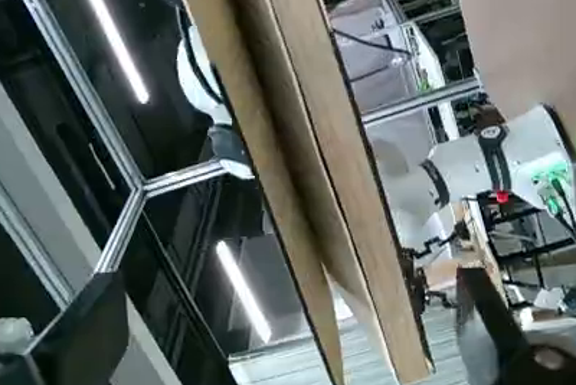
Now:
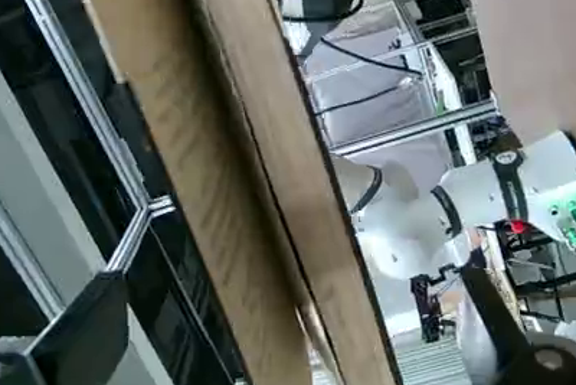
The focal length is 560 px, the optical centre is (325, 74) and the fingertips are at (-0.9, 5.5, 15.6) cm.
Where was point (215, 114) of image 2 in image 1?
[267, 113]
